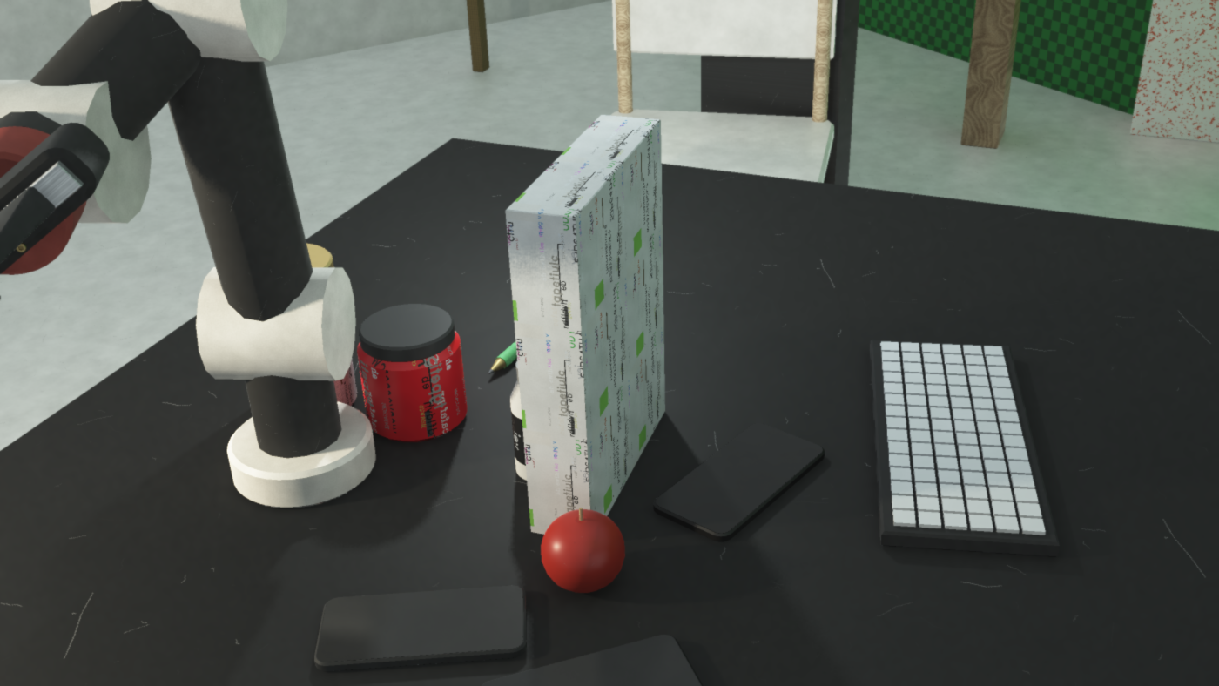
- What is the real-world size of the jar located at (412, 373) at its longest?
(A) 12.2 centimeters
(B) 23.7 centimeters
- A
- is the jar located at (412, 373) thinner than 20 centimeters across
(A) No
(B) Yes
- B
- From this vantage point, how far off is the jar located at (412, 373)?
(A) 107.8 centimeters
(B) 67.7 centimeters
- A
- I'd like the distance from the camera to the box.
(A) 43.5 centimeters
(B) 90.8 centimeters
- B
